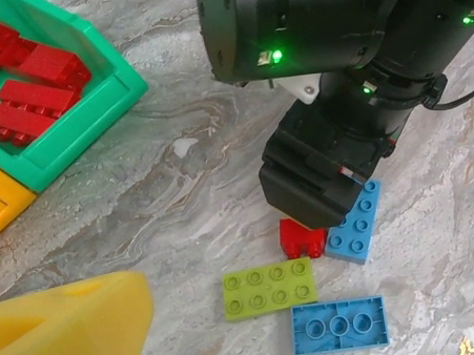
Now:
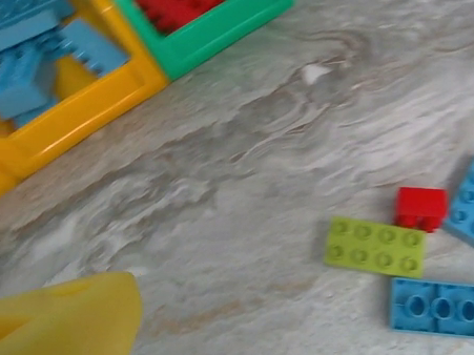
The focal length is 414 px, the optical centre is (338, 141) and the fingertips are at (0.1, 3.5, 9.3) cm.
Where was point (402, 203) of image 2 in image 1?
[283, 238]
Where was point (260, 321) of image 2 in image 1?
out of view
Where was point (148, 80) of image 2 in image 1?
[11, 199]
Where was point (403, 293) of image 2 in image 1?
[301, 320]
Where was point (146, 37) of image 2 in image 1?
out of view
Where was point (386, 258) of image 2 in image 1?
[281, 294]
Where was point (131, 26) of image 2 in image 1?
out of view
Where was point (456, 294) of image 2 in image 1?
[351, 310]
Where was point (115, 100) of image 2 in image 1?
out of view
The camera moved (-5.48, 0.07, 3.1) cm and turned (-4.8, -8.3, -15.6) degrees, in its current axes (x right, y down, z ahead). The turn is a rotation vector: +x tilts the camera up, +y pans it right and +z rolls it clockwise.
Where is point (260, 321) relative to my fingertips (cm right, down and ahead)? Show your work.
In image 1: out of view, so can't triangulate
Depth by eye ≈ 27.0 cm
Right of the camera ≈ -5.1 cm
Down from the camera ≈ 11.9 cm
From the fingertips = (right, down, depth) - fingertips = (-5.1, 11.9, 27.0) - (0.1, 3.5, 9.3) = (-5.2, 8.4, 17.7) cm
Would closing now pinch that exact spot? no
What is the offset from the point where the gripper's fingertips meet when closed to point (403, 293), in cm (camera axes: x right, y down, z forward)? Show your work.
In image 1: (301, 320)
Lens distortion: small
With the camera's turn undone = (301, 320) rotated by (4.8, 8.3, 15.6) degrees = (320, 271)
Parallax in x = 320 - 403 = -83 px
Pixels from centre = 320 - 338 = -18 px
Depth = (focal length · move right - pixels from centre · move ahead) / parallax = (414 · (-5.48) - (-18) · 3.1) / (-83) = (-2268.72 - (-55.8)) / (-83) = -2212.92 / (-83) = 26.7 cm
Right of the camera = (x - centre x) · depth / focal length = (403 - 338) · 26.7 / 414 = 4.2 cm
Down from the camera = (y - centre y) · depth / focal length = (293 - 141) · 26.7 / 414 = 9.8 cm
From the fingertips = (right, down, depth) - fingertips = (4.2, 9.8, 26.7) - (0.1, 3.5, 9.3) = (4.1, 6.3, 17.4) cm
Would closing now pinch that exact spot? no
